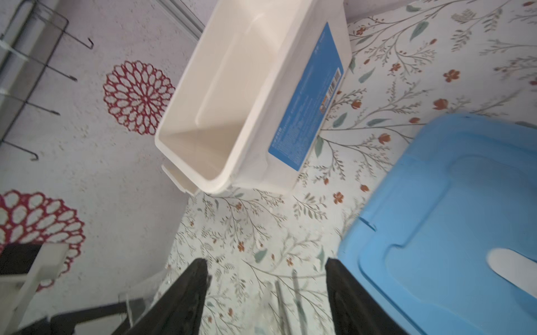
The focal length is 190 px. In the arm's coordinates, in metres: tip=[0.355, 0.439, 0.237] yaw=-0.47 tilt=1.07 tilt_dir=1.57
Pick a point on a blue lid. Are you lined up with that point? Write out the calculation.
Blue lid: pixel (452, 206)
Going straight down, the gripper lands at: (365, 259)
Error right in the picture ≈ 0.097 m
Error up in the picture ≈ 0.050 m
Picture right, in the arm's axes = (cos(yaw), sin(yaw)) = (cos(-0.47), sin(-0.47)) = (0.892, -0.453)
Picture up, in the arm's axes = (-sin(yaw), cos(yaw)) = (0.453, 0.892)
Move = error right × picture right + error up × picture up = 0.097 × (0.892, -0.453) + 0.050 × (0.453, 0.892) = (0.109, 0.001) m
Goal = tip + move = (0.355, 0.439) + (0.109, 0.001) = (0.464, 0.440) m
Distance to move = √(0.109² + 0.001²) = 0.109 m
Lined up (within 0.02 m)? 0.109 ≥ 0.02, so no
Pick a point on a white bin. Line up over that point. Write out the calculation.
White bin: pixel (239, 60)
Going straight down, the gripper lands at: (365, 259)
Error right in the picture ≈ -0.148 m
Error up in the picture ≈ 0.353 m
Picture right, in the arm's axes = (cos(yaw), sin(yaw)) = (cos(-0.47), sin(-0.47)) = (0.892, -0.453)
Picture up, in the arm's axes = (-sin(yaw), cos(yaw)) = (0.453, 0.892)
Move = error right × picture right + error up × picture up = -0.148 × (0.892, -0.453) + 0.353 × (0.453, 0.892) = (0.028, 0.382) m
Goal = tip + move = (0.355, 0.439) + (0.028, 0.382) = (0.383, 0.821) m
Distance to move = √(0.028² + 0.382²) = 0.383 m
Lined up already (within 0.02 m)? 0.383 ≥ 0.02, so no
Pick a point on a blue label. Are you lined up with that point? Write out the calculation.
Blue label: pixel (301, 122)
Going straight down, the gripper lands at: (365, 259)
Error right in the picture ≈ -0.036 m
Error up in the picture ≈ 0.173 m
Picture right, in the arm's axes = (cos(yaw), sin(yaw)) = (cos(-0.47), sin(-0.47)) = (0.892, -0.453)
Picture up, in the arm's axes = (-sin(yaw), cos(yaw)) = (0.453, 0.892)
Move = error right × picture right + error up × picture up = -0.036 × (0.892, -0.453) + 0.173 × (0.453, 0.892) = (0.046, 0.171) m
Goal = tip + move = (0.355, 0.439) + (0.046, 0.171) = (0.401, 0.610) m
Distance to move = √(0.046² + 0.171²) = 0.177 m
Lined up (within 0.02 m)? 0.177 ≥ 0.02, so no
